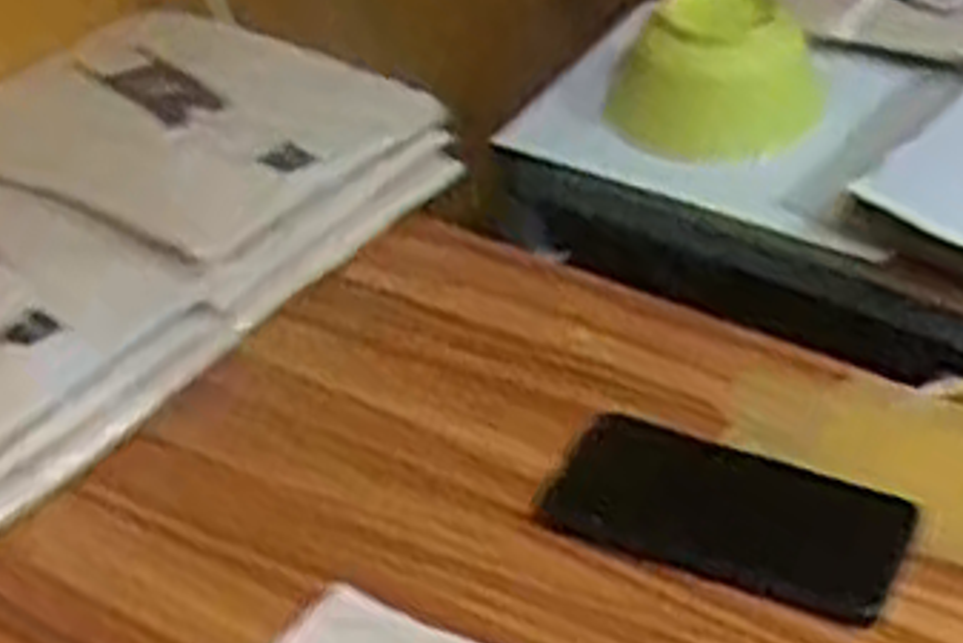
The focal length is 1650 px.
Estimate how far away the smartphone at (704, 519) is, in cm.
78.1
